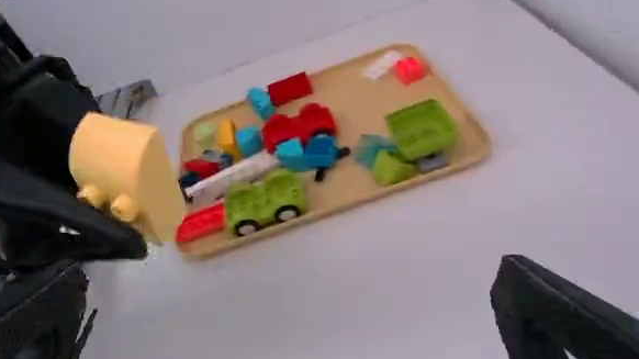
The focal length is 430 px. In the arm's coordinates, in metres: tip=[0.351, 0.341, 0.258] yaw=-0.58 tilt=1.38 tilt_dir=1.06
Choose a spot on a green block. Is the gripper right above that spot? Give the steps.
Green block: pixel (424, 131)
Spot straight below the gripper: below the image
Error right in the image ≈ 0.075 m
Error up in the image ≈ 0.317 m
Image right, in the arm's axes = (cos(yaw), sin(yaw)) = (cos(-0.58), sin(-0.58)) = (0.836, -0.548)
Image up, in the arm's axes = (-sin(yaw), cos(yaw)) = (0.548, 0.836)
Move = error right × image right + error up × image up = 0.075 × (0.836, -0.548) + 0.317 × (0.548, 0.836) = (0.236, 0.224) m
Target = tip + move = (0.351, 0.341) + (0.236, 0.224) = (0.587, 0.565) m
Length of the move = √(0.236² + 0.224²) = 0.325 m
Lined up (within 0.02 m)? 0.325 ≥ 0.02, so no
